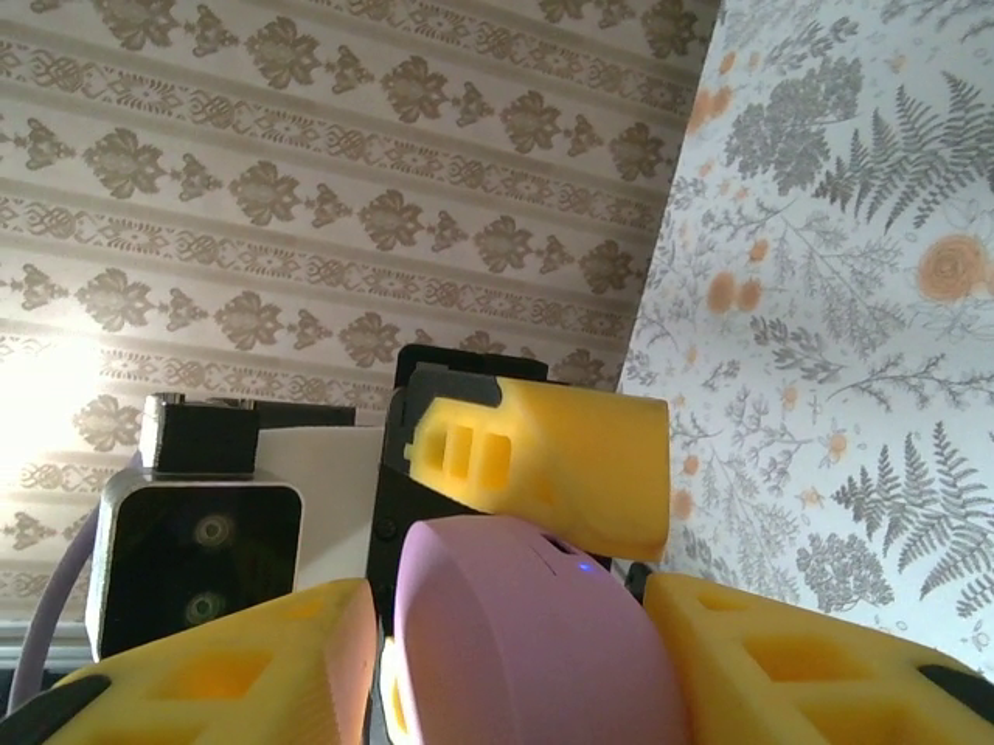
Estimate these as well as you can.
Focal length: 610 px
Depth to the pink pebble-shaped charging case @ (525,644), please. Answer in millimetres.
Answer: 69 millimetres
